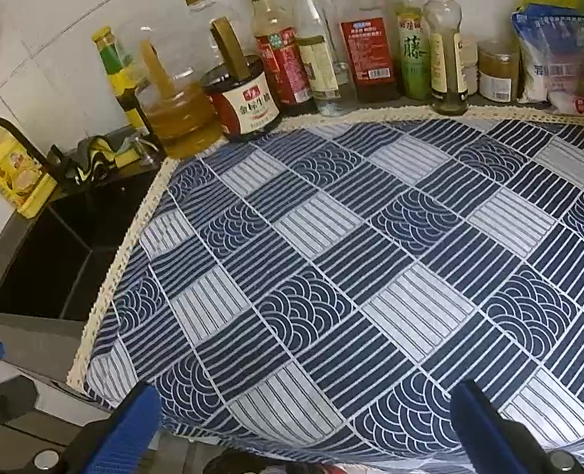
The camera sees the tablecloth located at column 423, row 274 at a depth of 31.4cm.
The camera sees the spot at column 58, row 184 at a depth of 75.6cm.
The camera sees the spot at column 316, row 422 at a depth of 25.4cm.
The camera sees the spot at column 275, row 206 at a depth of 43.3cm.
The camera sees the spot at column 535, row 112 at a depth of 41.8cm.
